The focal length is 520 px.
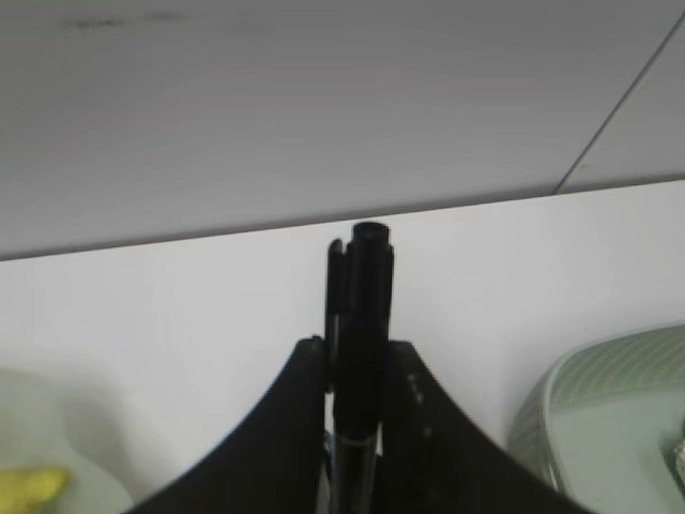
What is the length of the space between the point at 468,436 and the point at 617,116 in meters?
0.319

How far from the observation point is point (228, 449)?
0.076 metres

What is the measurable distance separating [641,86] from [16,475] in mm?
384

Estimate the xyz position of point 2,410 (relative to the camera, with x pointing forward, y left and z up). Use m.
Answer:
(0.242, 0.155, -0.080)

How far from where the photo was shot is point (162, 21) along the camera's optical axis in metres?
0.219

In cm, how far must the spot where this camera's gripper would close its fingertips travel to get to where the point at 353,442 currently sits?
1.2

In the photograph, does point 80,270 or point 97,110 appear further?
point 80,270

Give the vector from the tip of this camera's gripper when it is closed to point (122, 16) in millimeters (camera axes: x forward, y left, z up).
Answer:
(94, 91, 124)

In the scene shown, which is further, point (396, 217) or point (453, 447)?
point (396, 217)

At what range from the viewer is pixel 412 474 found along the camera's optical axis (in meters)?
0.078

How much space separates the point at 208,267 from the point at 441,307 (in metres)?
0.152

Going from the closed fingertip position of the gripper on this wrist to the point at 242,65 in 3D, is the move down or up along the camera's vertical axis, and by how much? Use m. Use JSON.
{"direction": "up", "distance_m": 0.114}

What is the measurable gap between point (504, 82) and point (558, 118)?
0.059 metres

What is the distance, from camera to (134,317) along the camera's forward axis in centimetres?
32.1

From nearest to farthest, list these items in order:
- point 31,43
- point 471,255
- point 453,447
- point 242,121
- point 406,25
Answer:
point 453,447 < point 31,43 < point 406,25 < point 242,121 < point 471,255

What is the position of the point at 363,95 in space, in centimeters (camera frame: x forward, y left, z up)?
(27.8, -1.1, 7.4)

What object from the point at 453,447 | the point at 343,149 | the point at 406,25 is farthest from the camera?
the point at 343,149

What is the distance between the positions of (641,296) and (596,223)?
5.9 centimetres

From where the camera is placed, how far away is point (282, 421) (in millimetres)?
83

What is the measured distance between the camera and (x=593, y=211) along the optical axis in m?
0.385

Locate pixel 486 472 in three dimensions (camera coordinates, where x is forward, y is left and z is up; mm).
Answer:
(70, -19, -31)

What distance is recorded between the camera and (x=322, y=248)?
35.1 centimetres

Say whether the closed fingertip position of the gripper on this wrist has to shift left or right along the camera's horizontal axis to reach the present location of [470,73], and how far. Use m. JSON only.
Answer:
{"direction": "right", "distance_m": 0.065}

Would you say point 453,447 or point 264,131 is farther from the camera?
point 264,131

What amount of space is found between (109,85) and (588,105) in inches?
10.52

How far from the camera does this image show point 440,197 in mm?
379

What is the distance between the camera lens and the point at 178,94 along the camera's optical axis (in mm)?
253
